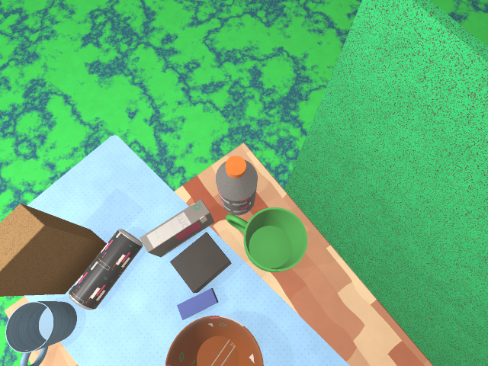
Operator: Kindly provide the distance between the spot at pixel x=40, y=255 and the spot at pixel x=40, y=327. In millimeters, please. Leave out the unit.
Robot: 201
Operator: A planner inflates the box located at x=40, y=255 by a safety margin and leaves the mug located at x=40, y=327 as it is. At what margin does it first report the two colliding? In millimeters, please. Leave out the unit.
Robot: 10
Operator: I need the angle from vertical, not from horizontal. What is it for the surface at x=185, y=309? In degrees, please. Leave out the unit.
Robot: 90
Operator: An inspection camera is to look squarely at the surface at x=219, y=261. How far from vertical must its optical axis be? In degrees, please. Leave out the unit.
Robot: 0
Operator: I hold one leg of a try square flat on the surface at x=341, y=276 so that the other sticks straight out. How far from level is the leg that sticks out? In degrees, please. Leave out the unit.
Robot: 90
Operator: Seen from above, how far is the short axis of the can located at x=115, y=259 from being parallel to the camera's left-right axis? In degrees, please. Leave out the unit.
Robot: 34
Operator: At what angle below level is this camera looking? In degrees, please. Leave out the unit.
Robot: 72
